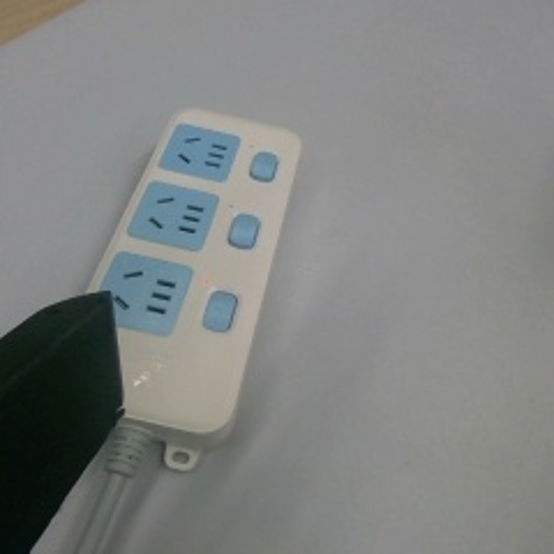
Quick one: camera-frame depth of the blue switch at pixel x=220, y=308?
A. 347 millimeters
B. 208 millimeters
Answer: B. 208 millimeters
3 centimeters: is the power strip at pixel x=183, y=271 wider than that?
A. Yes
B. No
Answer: A. Yes
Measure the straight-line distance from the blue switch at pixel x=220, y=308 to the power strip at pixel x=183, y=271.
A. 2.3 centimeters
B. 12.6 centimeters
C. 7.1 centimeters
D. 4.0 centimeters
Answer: A. 2.3 centimeters
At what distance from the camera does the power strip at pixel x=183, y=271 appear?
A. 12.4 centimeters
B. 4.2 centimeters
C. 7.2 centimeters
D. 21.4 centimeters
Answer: D. 21.4 centimeters
